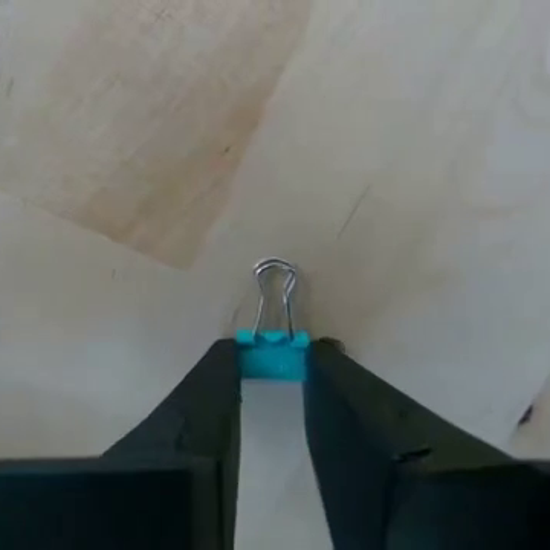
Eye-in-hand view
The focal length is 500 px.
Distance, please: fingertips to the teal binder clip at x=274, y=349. 1.4 centimeters
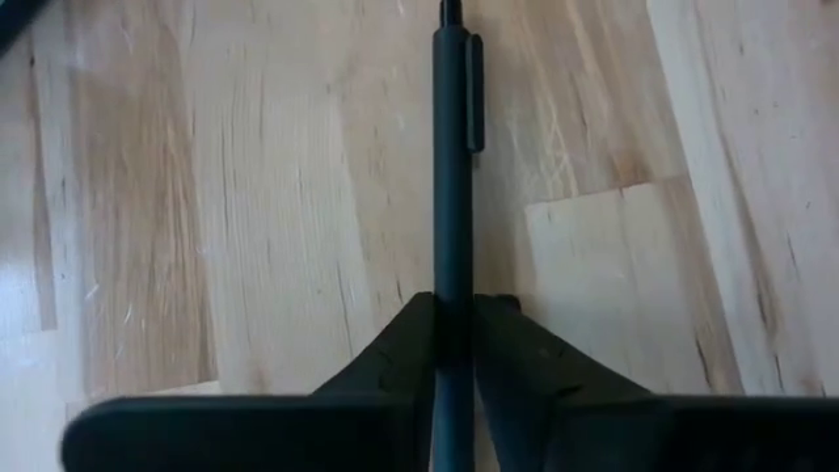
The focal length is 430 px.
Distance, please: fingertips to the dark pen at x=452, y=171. 3.7 centimeters
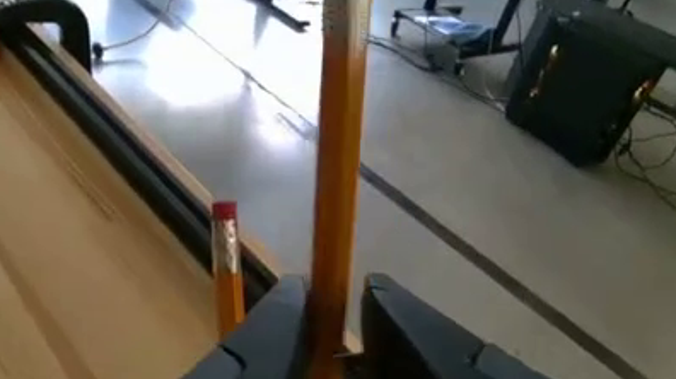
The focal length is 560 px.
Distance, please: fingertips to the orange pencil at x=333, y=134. 3.4 centimeters
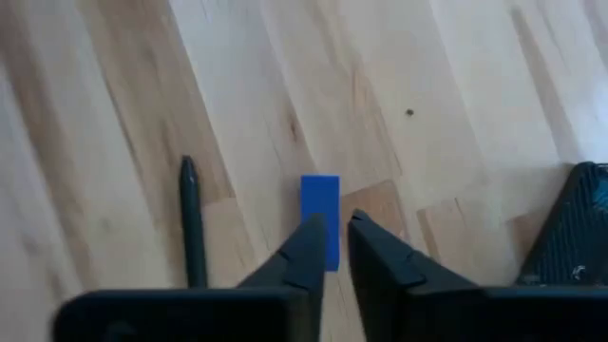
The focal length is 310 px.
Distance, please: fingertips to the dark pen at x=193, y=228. 8.5 centimeters
